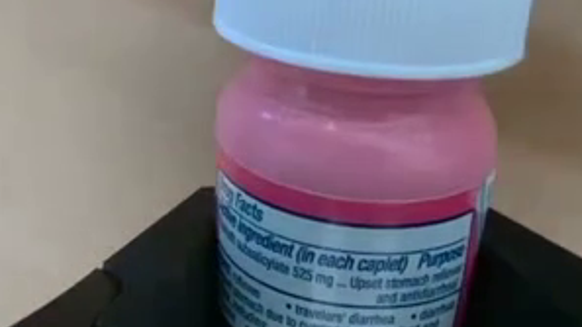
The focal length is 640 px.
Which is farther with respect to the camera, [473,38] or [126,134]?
[126,134]

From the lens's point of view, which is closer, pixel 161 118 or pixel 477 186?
pixel 477 186

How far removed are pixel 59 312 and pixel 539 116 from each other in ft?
0.284

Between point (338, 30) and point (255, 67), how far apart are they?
14 millimetres

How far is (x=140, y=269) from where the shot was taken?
0.245 ft

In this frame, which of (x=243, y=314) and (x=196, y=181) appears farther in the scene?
(x=196, y=181)

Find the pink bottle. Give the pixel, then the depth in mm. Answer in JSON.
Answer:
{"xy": [361, 216], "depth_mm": 71}

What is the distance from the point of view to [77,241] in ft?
0.449

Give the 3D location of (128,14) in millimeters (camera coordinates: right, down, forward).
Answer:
(-32, -29, 120)

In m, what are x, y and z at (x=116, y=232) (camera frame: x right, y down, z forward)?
(-0.037, 0.014, 0.135)

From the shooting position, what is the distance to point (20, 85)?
12.8cm

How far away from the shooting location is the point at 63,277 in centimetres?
14.0

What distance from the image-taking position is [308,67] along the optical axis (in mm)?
69

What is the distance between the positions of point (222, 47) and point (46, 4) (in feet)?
0.121

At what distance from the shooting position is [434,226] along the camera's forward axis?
0.242ft

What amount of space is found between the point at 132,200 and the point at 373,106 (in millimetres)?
76

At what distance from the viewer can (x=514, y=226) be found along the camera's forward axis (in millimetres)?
89

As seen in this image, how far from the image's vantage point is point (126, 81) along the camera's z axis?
12.4 cm
